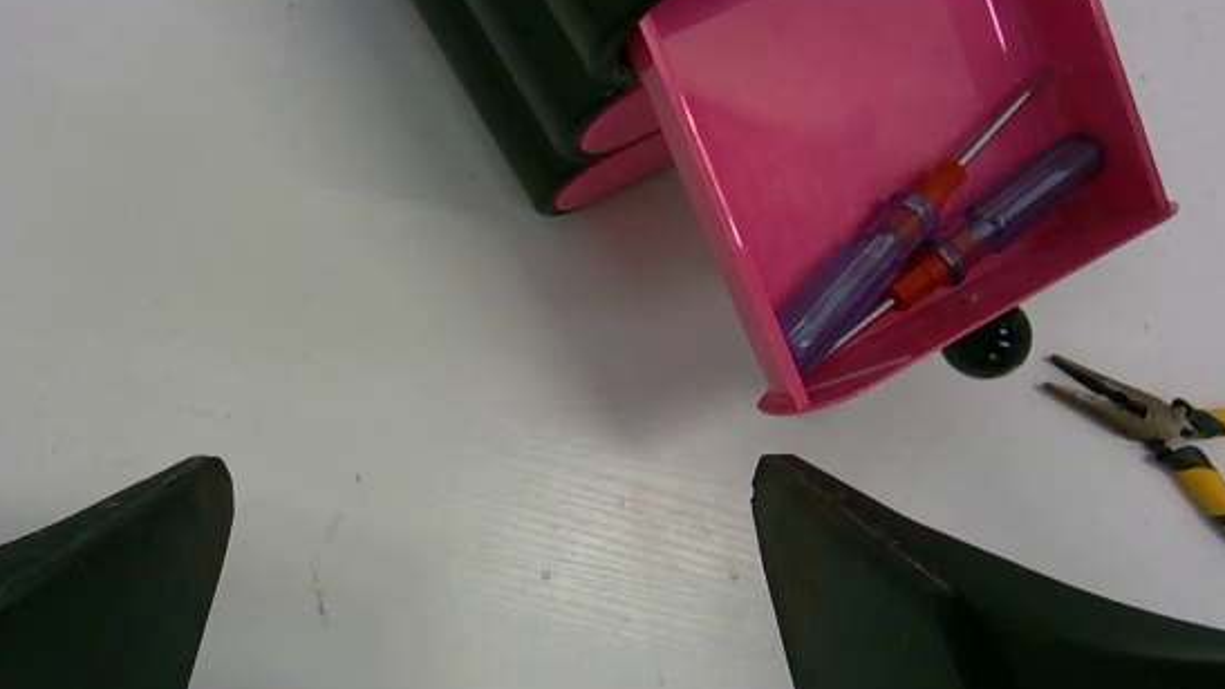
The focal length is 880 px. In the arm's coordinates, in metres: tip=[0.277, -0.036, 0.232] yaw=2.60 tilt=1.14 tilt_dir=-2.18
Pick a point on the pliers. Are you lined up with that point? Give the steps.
Pliers: pixel (1167, 426)
Going straight down, the gripper lands at: (435, 551)
Gap right in the picture ≈ 0.360 m
Gap up in the picture ≈ 0.059 m
Picture right, in the arm's axes = (cos(yaw), sin(yaw)) = (cos(2.60), sin(2.60)) = (-0.857, 0.516)
Picture up, in the arm's axes = (-sin(yaw), cos(yaw)) = (-0.516, -0.857)
Move = gap right * picture right + gap up * picture up = 0.360 * (-0.857, 0.516) + 0.059 * (-0.516, -0.857) = (-0.339, 0.135) m
Goal = tip + move = (0.277, -0.036) + (-0.339, 0.135) = (-0.062, 0.099) m
Length of the move = sqrt((-0.339)^2 + 0.135^2) = 0.365 m
Lined up (within 0.02 m)? 0.365 >= 0.02, so no
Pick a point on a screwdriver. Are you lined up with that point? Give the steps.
Screwdriver: pixel (1051, 180)
Going straight down, the gripper lands at: (435, 551)
Gap right in the picture ≈ 0.221 m
Gap up in the picture ≈ 0.129 m
Picture right, in the arm's axes = (cos(yaw), sin(yaw)) = (cos(2.60), sin(2.60)) = (-0.857, 0.516)
Picture up, in the arm's axes = (-sin(yaw), cos(yaw)) = (-0.516, -0.857)
Move = gap right * picture right + gap up * picture up = 0.221 * (-0.857, 0.516) + 0.129 * (-0.516, -0.857) = (-0.256, 0.003) m
Goal = tip + move = (0.277, -0.036) + (-0.256, 0.003) = (0.021, -0.033) m
Length of the move = sqrt((-0.256)^2 + 0.003^2) = 0.256 m
Lined up (within 0.02 m)? 0.256 >= 0.02, so no
